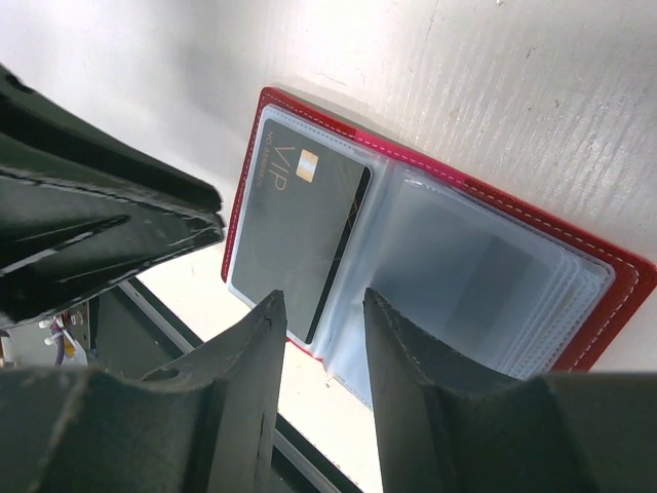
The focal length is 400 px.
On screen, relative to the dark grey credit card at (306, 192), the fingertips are lower.
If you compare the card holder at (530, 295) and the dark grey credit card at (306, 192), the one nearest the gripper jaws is the dark grey credit card.
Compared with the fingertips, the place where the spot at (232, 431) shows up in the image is lower.
